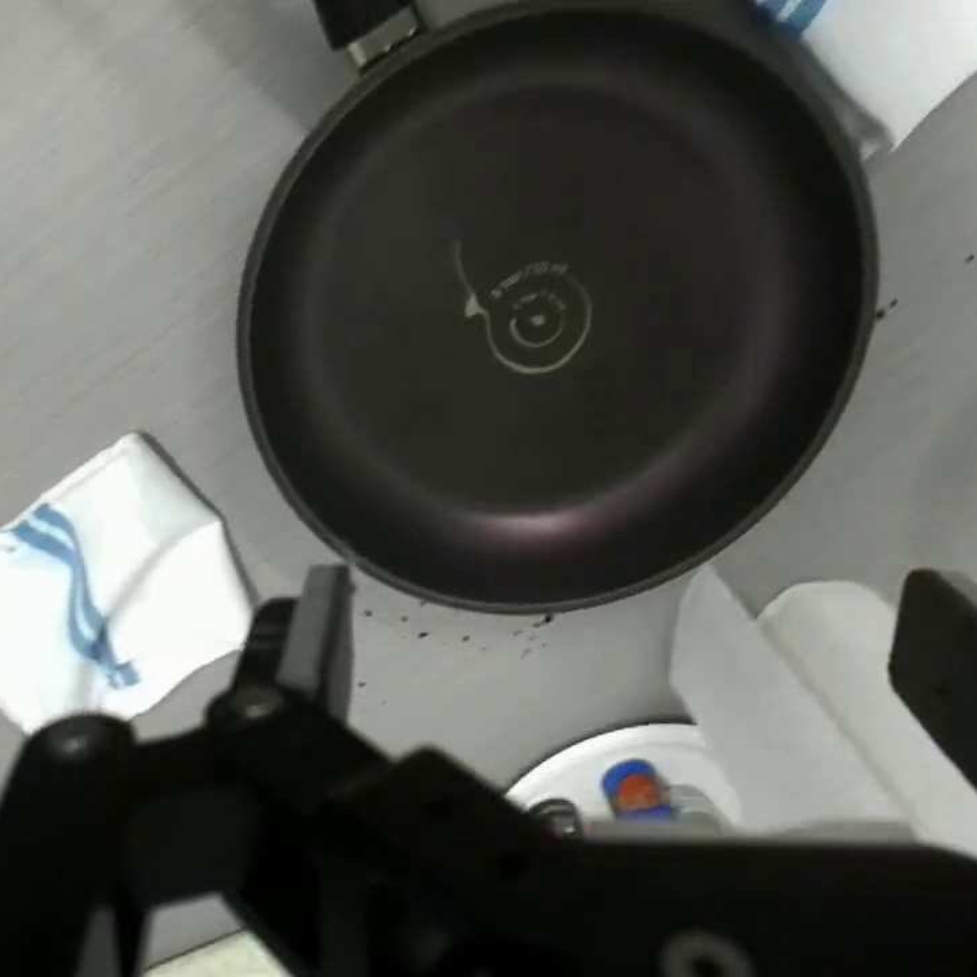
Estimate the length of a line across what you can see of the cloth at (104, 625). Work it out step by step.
Actual span ≈ 13.8 cm
Edges: (35, 504), (151, 706)
Span in pixels = √((151 − 35)² + (706 − 504)²) = 233 px
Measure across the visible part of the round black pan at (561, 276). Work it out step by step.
Actual span ≈ 28.7 cm
Edges: (240, 311), (872, 302)
Span in pixels = √((872 − 240)² + (311 − 302)²) = 632 px
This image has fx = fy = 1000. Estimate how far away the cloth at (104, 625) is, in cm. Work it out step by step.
Depth = focal length × actual span / span in pixels = 1000 × 13.8 / 233 = 59.2 cm
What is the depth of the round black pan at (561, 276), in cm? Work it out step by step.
Depth = focal length × actual span / span in pixels = 1000 × 28.7 / 632 = 45.4 cm
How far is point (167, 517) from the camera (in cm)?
53.8
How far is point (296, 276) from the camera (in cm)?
47.2
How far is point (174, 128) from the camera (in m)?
0.45
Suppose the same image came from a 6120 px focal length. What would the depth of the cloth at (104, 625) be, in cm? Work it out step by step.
Depth = focal length × actual span / span in pixels = 6120 × 13.8 / 233 = 362.5 cm
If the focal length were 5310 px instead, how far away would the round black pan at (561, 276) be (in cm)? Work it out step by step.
Depth = focal length × actual span / span in pixels = 5310 × 28.7 / 632 = 241.1 cm
